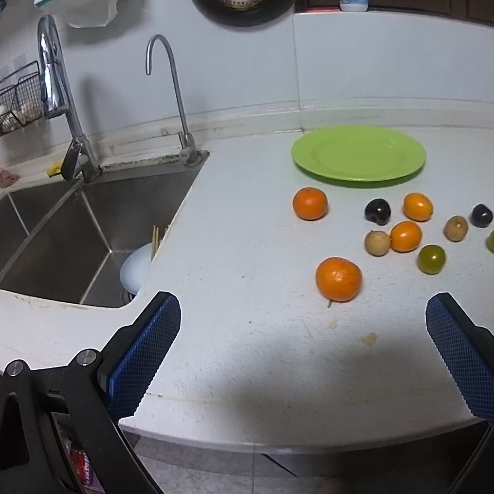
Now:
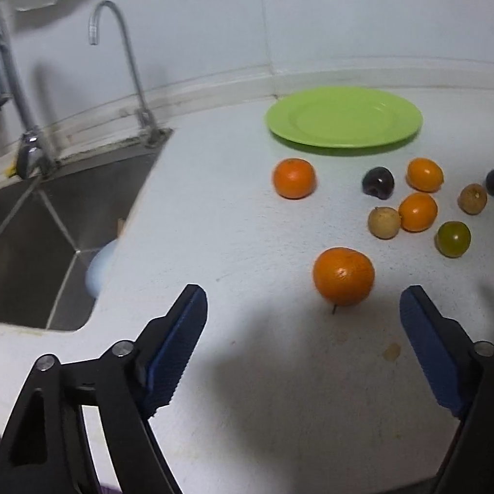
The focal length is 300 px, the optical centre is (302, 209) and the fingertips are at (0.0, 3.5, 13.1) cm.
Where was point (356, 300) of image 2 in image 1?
[346, 298]
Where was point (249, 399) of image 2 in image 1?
[255, 363]
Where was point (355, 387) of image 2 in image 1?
[338, 361]
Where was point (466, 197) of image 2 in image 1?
[449, 227]
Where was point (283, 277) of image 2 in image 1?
[293, 278]
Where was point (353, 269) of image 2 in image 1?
[344, 273]
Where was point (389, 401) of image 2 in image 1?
[363, 374]
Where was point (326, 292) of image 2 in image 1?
[324, 291]
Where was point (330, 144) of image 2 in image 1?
[342, 177]
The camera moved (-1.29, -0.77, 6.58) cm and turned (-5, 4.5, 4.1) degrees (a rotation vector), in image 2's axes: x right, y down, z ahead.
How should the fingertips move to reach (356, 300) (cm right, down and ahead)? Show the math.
In image 1: (346, 298)
Lens distortion: small
With the camera's turn undone = (346, 298) rotated by (5, -4.5, -4.1) degrees = (327, 267)
Disparity in y = 267 - 300 = -33 px
Pixels from centre = 267 - 209 = 58 px
Depth = (focal length · move down - pixels from centre · move ahead) / disparity = (300 · (-0.77) - 58 · 6.58) / (-33) = (-231 - 381.64) / (-33) = -612.64 / (-33) = 18.6 cm
Right of the camera ≈ 3.5 cm
Down from the camera ≈ 5.9 cm
From the fingertips = (right, down, depth) - fingertips = (3.5, 5.9, 18.6) - (0.0, 3.5, 13.1) = (3.5, 2.4, 5.5) cm
Between the fingers? no
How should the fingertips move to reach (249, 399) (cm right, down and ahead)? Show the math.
In image 1: (255, 363)
Lens distortion: too large to triangulate
Depth by eye ≈ 14.6 cm
Right of the camera ≈ -3.1 cm
Down from the camera ≈ 11.0 cm
From the fingertips = (right, down, depth) - fingertips = (-3.1, 11.0, 14.6) - (0.0, 3.5, 13.1) = (-3.1, 7.5, 1.5) cm
Between the fingers? no
